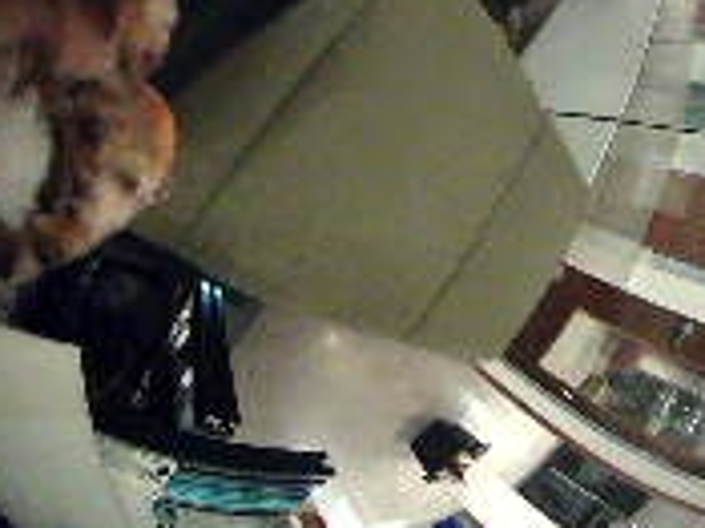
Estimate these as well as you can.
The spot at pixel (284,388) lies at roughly 55.6 in from the camera.
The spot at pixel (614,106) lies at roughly 69.6 in from the camera.
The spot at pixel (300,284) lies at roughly 23.5 in from the camera.
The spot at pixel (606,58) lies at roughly 73.5 in from the camera.
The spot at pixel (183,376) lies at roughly 28.4 in from the camera.
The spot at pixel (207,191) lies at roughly 17.8 in from the camera.
